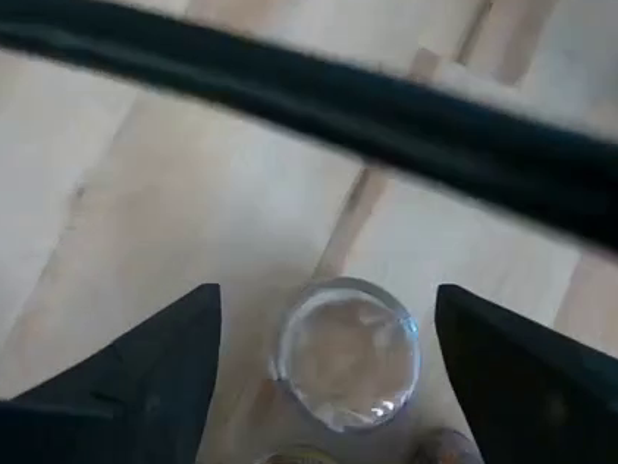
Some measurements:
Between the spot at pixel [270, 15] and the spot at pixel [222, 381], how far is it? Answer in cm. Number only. 14.2
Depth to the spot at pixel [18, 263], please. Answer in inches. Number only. 6.7
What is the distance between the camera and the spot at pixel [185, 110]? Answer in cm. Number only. 18.0
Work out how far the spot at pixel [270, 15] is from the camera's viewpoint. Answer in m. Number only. 0.186
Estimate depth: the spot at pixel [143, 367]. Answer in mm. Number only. 65
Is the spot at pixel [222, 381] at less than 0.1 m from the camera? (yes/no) No
